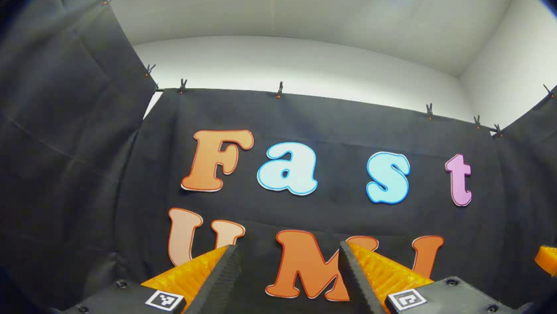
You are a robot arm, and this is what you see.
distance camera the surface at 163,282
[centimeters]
7.8 cm.
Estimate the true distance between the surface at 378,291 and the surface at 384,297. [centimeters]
0.6 cm.
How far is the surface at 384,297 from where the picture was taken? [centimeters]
6.8 cm.
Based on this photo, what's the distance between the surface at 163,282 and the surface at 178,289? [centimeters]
1.1 cm.
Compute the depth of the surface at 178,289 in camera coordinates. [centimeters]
7.5 cm.
